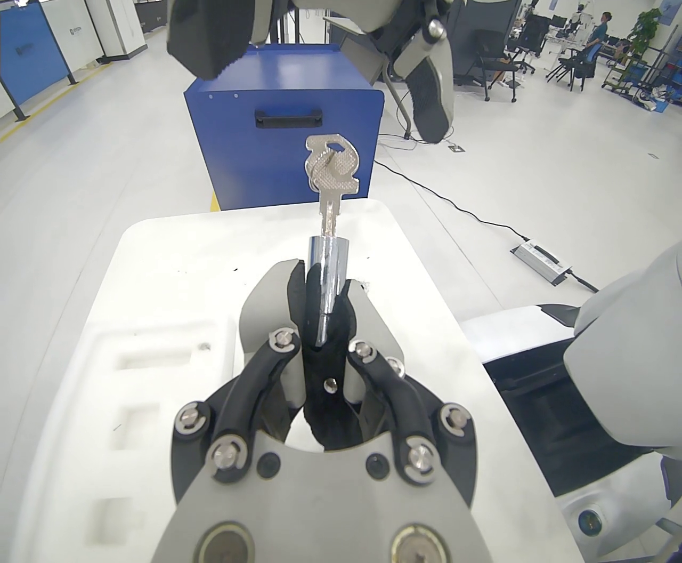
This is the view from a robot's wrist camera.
The front-to-back separation from the shiny round metal lock at pixel (x=330, y=262) back to the white table at pixel (x=160, y=251) is 38.7 cm.
From where the picture was taken, the point at (x=557, y=435) is about 57.0 cm away.
Measured from the camera, the closer of the point at (x=250, y=371) and the point at (x=499, y=33) is the point at (x=250, y=371).
For the point at (x=522, y=126) versus the point at (x=261, y=177), the deeper object is the point at (x=522, y=126).
Between the point at (x=566, y=381) and the point at (x=507, y=117), the nearer to the camera turns out to be the point at (x=566, y=381).
Straight-line distance, the white table at pixel (x=160, y=251) to the shiny round metal lock at pixel (x=330, y=262): 51.6 cm.
The estimated distance from the point at (x=499, y=33) to the point at (x=566, y=381) is 447.8 cm.
